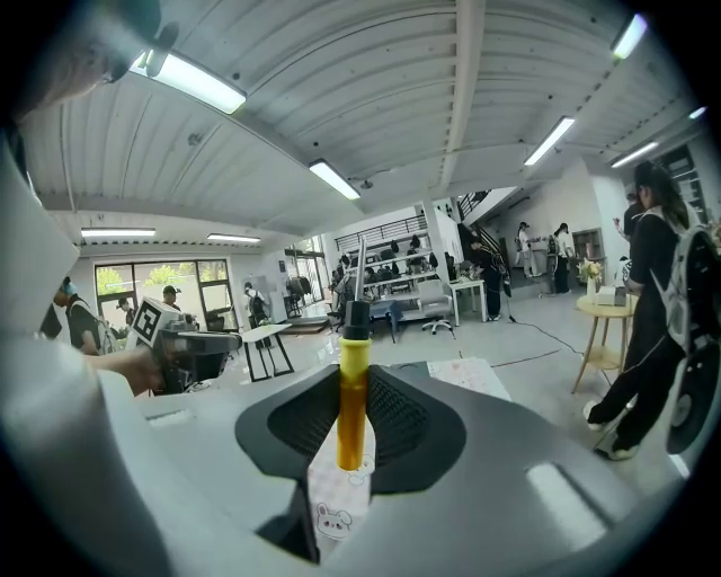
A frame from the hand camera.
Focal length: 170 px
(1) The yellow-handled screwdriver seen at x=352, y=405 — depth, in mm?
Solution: The yellow-handled screwdriver seen at x=352, y=405 sits about 99 mm away.
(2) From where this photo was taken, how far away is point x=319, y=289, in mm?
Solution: Depth: 5570 mm.
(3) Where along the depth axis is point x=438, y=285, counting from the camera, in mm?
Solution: Point x=438, y=285 sits about 2993 mm away.
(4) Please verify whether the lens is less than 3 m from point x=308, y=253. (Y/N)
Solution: N.
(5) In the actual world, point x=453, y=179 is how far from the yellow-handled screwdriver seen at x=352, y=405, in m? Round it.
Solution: Somewhere around 4.21 m.
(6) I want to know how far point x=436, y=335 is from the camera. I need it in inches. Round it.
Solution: Depth: 104 in.
